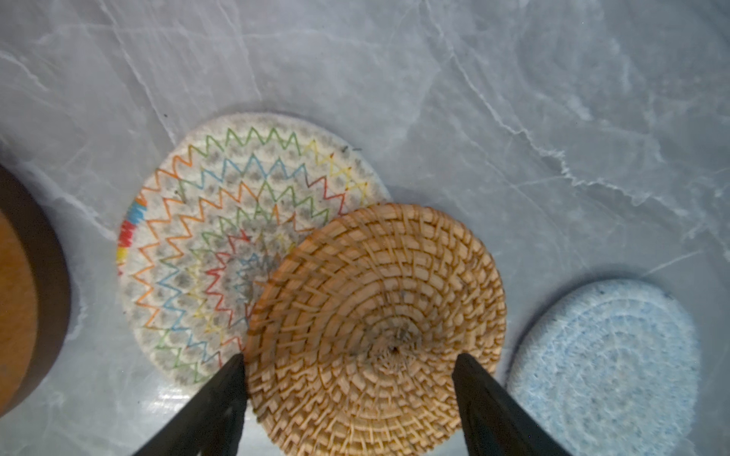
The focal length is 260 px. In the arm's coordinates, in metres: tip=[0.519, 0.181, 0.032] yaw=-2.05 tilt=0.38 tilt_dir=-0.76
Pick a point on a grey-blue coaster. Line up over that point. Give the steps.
Grey-blue coaster: pixel (604, 379)
Where the gripper would land: (352, 360)
Error right in the image ~ 0.121 m
Error up in the image ~ -0.023 m
Image right, in the arm's axes = (cos(yaw), sin(yaw)) = (cos(-2.05), sin(-2.05)) = (-0.461, -0.887)
Image up, in the arm's axes = (-sin(yaw), cos(yaw)) = (0.887, -0.461)
Move = error right * image right + error up * image up = 0.121 * (-0.461, -0.887) + (-0.023) * (0.887, -0.461) = (-0.076, -0.097) m
New position = tip + move = (0.519, 0.181) + (-0.076, -0.097) = (0.443, 0.084) m
Length of the move = sqrt((-0.076)**2 + (-0.097)**2) = 0.123 m
Lined up before moving (within 0.02 m)? 0.123 >= 0.02, so no
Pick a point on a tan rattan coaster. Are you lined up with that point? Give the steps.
Tan rattan coaster: pixel (383, 298)
Where the gripper would land: (352, 360)
Error right in the image ~ 0.012 m
Error up in the image ~ 0.022 m
Image right, in the arm's axes = (cos(yaw), sin(yaw)) = (cos(-2.05), sin(-2.05)) = (-0.461, -0.887)
Image up, in the arm's axes = (-sin(yaw), cos(yaw)) = (0.887, -0.461)
Move = error right * image right + error up * image up = 0.012 * (-0.461, -0.887) + 0.022 * (0.887, -0.461) = (0.014, -0.021) m
New position = tip + move = (0.519, 0.181) + (0.014, -0.021) = (0.533, 0.160) m
Length of the move = sqrt(0.014**2 + (-0.021)**2) = 0.025 m
Lined up (within 0.02 m)? 0.025 >= 0.02, so no
